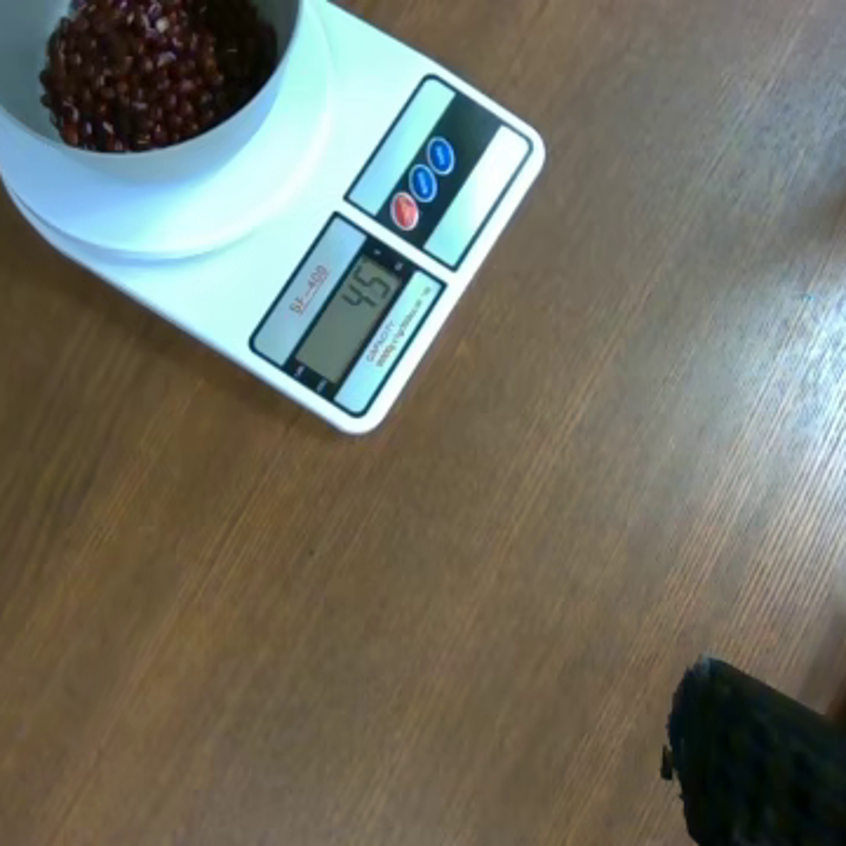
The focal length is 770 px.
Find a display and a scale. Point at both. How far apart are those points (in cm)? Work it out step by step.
Display: at (370, 285), depth ≈ 31.4 cm
Scale: at (304, 254), depth ≈ 31.3 cm
Offset in the image plane ≈ 3.0 cm
Depth offset = 31.4 - 31.3 = 0.1 cm
Distance = sqrt(offset in the image plane^2 + depth offset^2) = sqrt(3.0^2 + 0.1^2) = 3.0 cm
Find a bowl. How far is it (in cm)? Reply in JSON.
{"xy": [1, 71], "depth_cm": 27.4}
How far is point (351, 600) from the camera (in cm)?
31.5
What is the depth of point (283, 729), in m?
0.308
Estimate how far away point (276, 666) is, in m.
0.312
